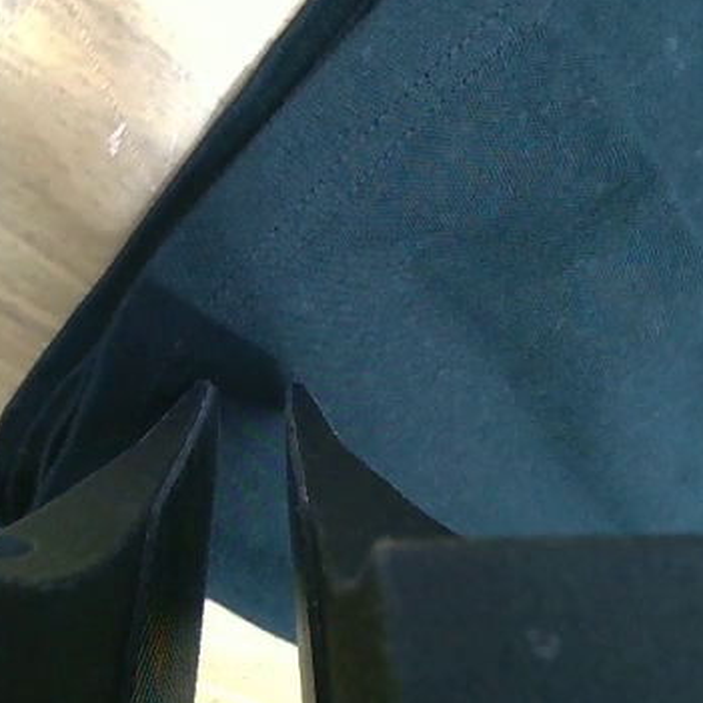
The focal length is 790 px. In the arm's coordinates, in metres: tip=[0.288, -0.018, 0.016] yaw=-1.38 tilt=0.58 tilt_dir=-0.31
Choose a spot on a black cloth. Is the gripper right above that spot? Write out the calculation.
Black cloth: at (557, 195)
Where the gripper would land: (238, 389)
Gap right in the picture ≈ 0.067 m
Gap up in the picture ≈ 0.034 m
Picture right, in the arm's axes = (cos(yaw), sin(yaw)) = (cos(-1.38), sin(-1.38)) = (0.190, -0.982)
Picture up, in the arm's axes = (-sin(yaw), cos(yaw)) = (0.982, 0.190)
Move = gap right × picture right + gap up × picture up = 0.067 × (0.190, -0.982) + 0.034 × (0.982, 0.190) = (0.046, -0.059) m
Goal = tip + move = (0.288, -0.018) + (0.046, -0.059) = (0.334, -0.077) m
Distance to move = √(0.046² + (-0.059)²) = 0.075 m
Lined up (within 0.02 m)? 0.075 ≥ 0.02, so no
